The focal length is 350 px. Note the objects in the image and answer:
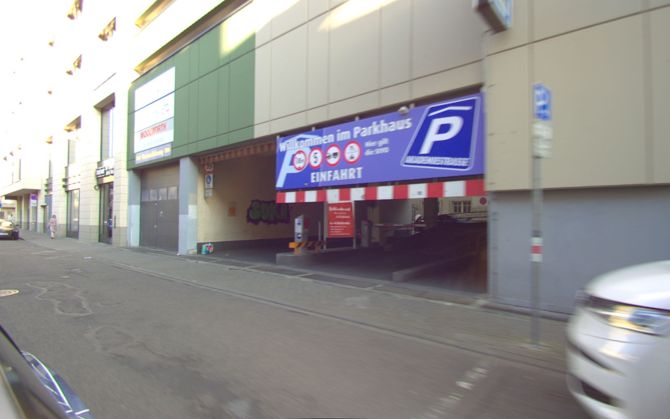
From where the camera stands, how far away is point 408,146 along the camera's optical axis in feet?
24.6

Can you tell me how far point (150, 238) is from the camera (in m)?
17.4

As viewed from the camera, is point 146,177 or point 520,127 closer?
point 520,127

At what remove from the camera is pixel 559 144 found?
5.55 metres

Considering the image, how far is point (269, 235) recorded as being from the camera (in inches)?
689

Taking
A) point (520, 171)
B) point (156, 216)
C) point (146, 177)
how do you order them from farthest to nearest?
1. point (146, 177)
2. point (156, 216)
3. point (520, 171)

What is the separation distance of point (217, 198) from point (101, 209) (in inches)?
454

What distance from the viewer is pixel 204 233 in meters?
14.9

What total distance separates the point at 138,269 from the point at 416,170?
940 cm

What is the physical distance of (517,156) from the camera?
19.5 feet

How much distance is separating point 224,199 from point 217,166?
146 cm

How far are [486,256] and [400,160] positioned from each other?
690 cm

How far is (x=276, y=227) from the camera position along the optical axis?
17813mm

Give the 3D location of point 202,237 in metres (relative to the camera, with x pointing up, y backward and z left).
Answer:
(-1.20, -14.76, 5.41)

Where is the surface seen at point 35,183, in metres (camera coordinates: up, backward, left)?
(2.23, -31.63, 26.73)

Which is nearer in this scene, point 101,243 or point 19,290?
point 19,290

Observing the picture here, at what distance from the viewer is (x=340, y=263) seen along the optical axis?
1130 cm

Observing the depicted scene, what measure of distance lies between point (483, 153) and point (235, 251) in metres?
11.7

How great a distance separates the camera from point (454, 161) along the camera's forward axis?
6.82 metres

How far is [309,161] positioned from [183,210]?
739 centimetres

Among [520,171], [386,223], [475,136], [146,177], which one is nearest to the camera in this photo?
[520,171]

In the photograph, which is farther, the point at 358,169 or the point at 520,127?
the point at 358,169

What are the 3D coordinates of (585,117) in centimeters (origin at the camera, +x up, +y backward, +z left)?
(134, -533, -391)
